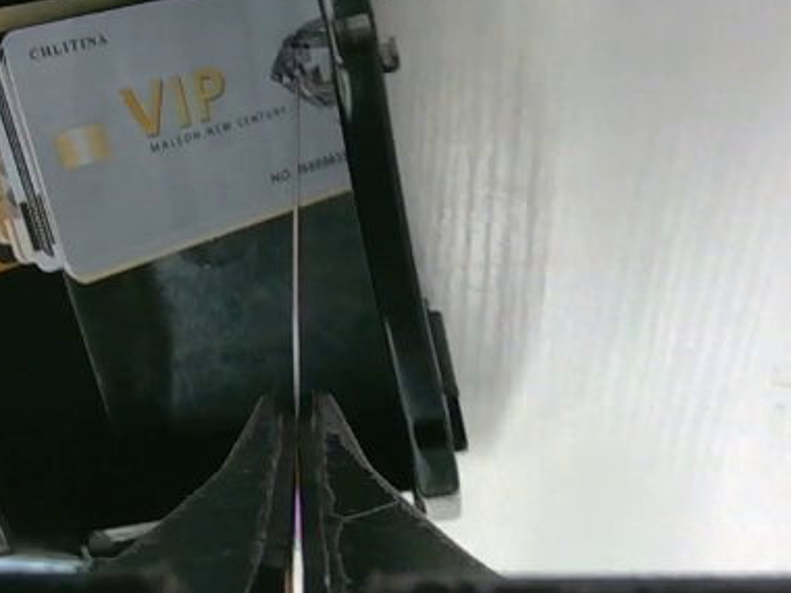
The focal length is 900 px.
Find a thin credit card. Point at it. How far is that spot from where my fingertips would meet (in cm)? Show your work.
Where the fingertips would meet: pixel (296, 410), depth ≈ 15.0 cm
Thin credit card: pixel (152, 86), depth ≈ 20.7 cm
Ahead = object depth − fingertip depth = 20.7 − 15.0 = 5.7 cm
Right of the fingertips ≈ -3.4 cm
Down from the fingertips ≈ -6.8 cm
Straight-line distance = √(ahead² + right² + down²) = √(5.7² + (-3.4)² + (-6.8)²) = 9.5 cm
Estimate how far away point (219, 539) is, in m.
0.09
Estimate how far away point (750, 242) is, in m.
0.26
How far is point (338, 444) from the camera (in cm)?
11.6
